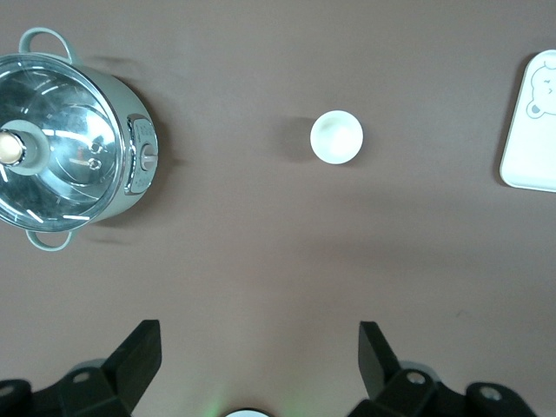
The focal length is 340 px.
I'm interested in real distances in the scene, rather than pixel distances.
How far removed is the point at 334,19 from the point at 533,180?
0.432m

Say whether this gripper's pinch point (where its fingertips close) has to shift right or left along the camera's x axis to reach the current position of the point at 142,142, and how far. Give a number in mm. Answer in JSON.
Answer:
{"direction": "left", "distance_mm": 194}

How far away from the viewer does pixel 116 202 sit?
0.496m

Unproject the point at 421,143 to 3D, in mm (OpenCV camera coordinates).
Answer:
(242, -118, 576)

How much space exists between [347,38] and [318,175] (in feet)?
0.749

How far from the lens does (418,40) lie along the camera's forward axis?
0.543 meters

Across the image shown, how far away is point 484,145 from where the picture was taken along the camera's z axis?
1.881 feet

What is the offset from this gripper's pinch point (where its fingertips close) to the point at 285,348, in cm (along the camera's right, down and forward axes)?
(1.9, 20.7, 49.8)

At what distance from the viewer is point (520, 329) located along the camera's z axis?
641 millimetres

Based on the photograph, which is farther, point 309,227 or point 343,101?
point 309,227

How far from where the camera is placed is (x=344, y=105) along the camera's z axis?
22.32 inches

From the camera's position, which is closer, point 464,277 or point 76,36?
point 76,36

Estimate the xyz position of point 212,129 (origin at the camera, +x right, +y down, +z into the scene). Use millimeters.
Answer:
(-118, -142, 581)

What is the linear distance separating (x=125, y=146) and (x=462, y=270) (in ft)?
1.991

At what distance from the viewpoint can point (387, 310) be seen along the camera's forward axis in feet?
2.099

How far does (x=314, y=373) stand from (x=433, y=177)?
43.9cm

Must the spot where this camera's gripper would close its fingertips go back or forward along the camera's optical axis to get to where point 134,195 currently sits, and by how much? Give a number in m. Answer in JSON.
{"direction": "forward", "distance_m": 0.363}

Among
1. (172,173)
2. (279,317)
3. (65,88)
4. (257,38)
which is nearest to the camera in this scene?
(65,88)

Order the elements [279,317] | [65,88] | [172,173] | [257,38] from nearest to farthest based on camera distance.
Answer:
[65,88], [257,38], [172,173], [279,317]

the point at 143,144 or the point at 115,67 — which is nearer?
the point at 143,144

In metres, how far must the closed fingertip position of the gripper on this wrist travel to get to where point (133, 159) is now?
0.396

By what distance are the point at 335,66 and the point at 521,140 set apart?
338 mm

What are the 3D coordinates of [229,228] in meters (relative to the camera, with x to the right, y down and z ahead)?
(-0.093, 0.030, 0.616)

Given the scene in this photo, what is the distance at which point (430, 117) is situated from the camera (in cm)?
56.7

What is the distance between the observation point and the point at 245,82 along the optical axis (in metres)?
0.564

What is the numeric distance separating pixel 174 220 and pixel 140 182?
4.76 inches

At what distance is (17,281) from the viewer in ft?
2.125
